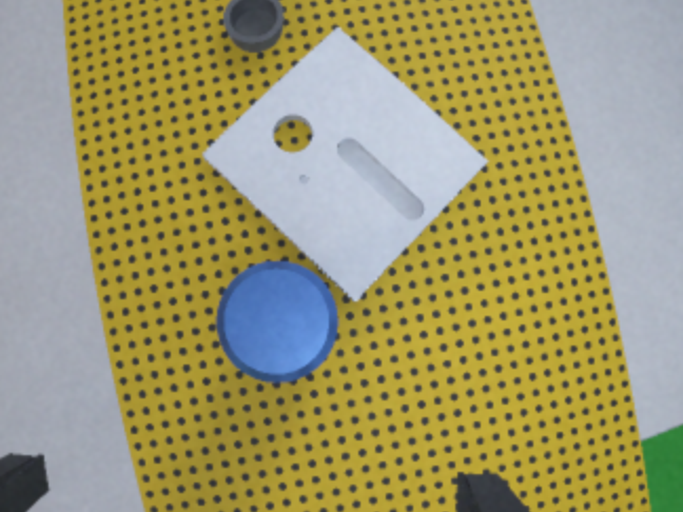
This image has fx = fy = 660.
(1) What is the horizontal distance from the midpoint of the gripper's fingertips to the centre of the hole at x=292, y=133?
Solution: approximately 15.9 cm
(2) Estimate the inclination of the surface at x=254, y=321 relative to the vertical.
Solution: approximately 90°
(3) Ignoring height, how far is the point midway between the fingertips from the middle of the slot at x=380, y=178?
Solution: approximately 14.1 cm
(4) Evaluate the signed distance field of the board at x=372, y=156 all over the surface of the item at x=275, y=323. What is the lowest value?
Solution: approximately 1.3 cm
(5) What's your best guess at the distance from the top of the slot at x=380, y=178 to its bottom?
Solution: approximately 0.9 cm
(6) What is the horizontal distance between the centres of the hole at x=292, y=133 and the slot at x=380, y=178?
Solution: approximately 6.3 cm
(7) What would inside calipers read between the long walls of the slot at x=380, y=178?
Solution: approximately 1.6 cm
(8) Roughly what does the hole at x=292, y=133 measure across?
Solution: approximately 2.6 cm
